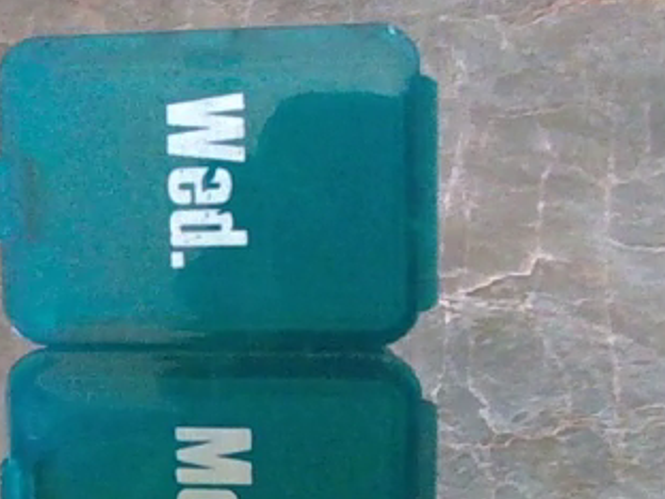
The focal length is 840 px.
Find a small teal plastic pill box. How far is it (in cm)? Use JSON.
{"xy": [205, 188], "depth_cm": 7.4}
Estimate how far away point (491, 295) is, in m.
0.196
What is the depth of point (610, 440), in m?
0.181
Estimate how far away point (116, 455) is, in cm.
7.7
